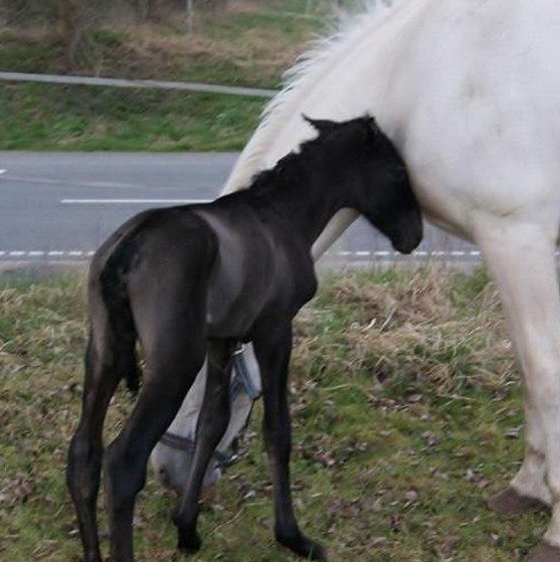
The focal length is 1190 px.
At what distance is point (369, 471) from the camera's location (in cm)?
554

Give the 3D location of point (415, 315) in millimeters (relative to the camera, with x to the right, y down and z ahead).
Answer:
(767, 197, 6741)

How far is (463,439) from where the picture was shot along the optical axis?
19.3 ft

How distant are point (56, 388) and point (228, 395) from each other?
1.71 m

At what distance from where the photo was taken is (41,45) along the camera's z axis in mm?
20801

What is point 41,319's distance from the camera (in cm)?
659

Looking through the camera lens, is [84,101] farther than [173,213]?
Yes

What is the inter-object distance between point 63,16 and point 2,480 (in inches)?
624

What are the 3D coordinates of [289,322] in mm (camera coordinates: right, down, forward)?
(37, 154, 4381)

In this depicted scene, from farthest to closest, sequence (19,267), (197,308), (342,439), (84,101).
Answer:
(84,101), (19,267), (342,439), (197,308)

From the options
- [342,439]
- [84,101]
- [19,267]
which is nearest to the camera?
[342,439]

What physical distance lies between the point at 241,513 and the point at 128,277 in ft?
5.39

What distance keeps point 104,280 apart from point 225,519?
159cm

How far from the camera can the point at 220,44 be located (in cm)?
2087

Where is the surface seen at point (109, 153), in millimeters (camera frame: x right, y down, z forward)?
(-2472, -1850, 17330)

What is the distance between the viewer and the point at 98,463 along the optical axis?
4.17 m

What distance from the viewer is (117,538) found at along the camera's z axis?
396 centimetres

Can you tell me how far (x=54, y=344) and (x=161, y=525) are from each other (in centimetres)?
169

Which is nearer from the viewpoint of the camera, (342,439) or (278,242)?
(278,242)

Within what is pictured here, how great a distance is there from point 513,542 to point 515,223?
1407 mm

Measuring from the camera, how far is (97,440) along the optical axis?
417 centimetres

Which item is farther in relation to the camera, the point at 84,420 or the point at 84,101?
the point at 84,101

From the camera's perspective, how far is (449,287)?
710 centimetres
